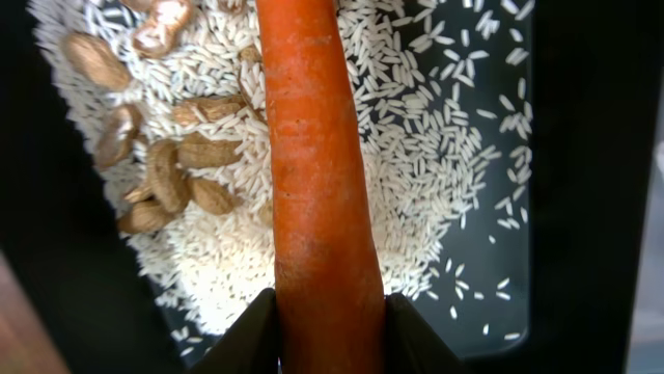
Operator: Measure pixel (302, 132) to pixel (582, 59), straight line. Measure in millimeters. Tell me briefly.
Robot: Best guess: 92 mm.
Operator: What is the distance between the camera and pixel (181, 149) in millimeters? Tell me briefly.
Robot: 123 mm, roughly.
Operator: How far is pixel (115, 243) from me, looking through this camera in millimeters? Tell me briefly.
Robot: Close to 141 mm.
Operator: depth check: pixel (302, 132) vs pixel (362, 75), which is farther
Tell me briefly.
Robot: Pixel (362, 75) is more distant.
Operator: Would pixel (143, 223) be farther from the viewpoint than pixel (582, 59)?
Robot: Yes.
